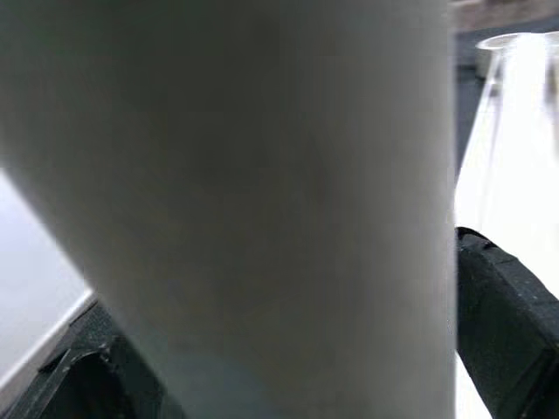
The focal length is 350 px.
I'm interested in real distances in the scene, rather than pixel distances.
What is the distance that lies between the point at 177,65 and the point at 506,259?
70 millimetres

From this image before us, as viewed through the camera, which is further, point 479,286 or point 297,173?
point 479,286

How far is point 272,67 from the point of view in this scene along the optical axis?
0.139ft

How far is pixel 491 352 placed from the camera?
0.067 meters

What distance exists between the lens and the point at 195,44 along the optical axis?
0.042 m

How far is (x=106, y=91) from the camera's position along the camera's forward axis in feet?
0.146

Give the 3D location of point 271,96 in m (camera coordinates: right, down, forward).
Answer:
(-0.001, -0.014, 0.043)

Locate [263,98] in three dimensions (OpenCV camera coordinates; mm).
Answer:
(-2, -13, 43)

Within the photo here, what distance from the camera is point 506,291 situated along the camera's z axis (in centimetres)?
6.4

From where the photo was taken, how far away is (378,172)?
49 mm

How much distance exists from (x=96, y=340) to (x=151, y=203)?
32 mm

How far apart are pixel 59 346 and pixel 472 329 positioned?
0.263 feet

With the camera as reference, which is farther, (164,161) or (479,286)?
(479,286)

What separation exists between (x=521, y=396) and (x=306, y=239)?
50 millimetres

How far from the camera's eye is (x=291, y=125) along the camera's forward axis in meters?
0.044

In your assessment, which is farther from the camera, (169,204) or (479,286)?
(479,286)

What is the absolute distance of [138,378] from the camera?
0.218 feet

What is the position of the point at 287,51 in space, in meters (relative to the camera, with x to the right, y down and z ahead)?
(0.001, -0.019, 0.042)

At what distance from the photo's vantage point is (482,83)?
416mm
